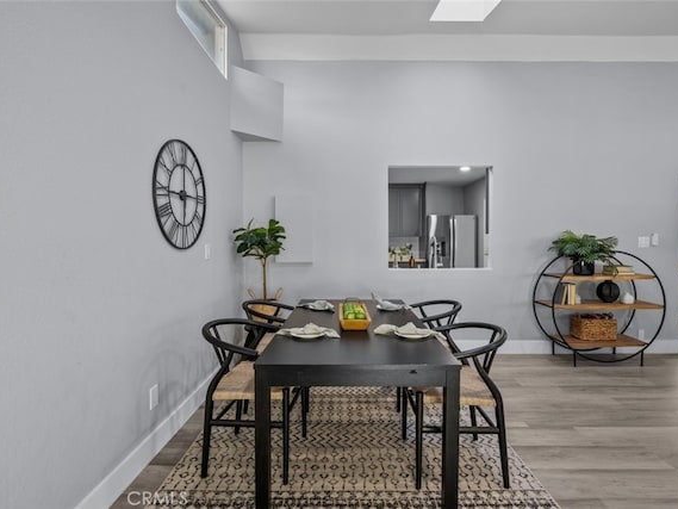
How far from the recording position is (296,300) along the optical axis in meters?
4.79

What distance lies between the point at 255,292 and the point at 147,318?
2283 millimetres

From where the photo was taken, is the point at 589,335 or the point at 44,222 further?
the point at 589,335

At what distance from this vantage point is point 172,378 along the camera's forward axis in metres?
2.87

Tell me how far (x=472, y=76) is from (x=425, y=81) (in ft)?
1.60

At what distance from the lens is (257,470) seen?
6.17ft

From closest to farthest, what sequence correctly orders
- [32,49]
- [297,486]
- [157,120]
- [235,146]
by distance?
1. [32,49]
2. [297,486]
3. [157,120]
4. [235,146]

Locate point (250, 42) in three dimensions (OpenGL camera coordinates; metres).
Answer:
(-0.90, 2.16, -4.63)

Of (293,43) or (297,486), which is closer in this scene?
(297,486)

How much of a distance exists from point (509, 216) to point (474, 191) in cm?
247

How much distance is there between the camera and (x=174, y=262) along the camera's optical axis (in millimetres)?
2877

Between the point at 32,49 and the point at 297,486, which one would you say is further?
the point at 297,486

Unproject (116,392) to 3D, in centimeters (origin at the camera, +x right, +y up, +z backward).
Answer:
(-105, -65, -215)

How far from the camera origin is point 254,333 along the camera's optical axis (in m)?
3.45

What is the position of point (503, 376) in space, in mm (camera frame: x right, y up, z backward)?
(1465, -1081, -3983)

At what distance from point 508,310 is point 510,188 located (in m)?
1.28

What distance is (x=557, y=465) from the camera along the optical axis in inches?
94.2

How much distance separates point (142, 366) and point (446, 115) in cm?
374

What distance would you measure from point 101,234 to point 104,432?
883 mm

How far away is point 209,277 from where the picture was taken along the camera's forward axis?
362 centimetres

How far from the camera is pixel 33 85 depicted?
5.14 ft

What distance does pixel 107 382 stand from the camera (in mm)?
2074

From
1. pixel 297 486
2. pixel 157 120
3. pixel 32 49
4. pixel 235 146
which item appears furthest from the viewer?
pixel 235 146
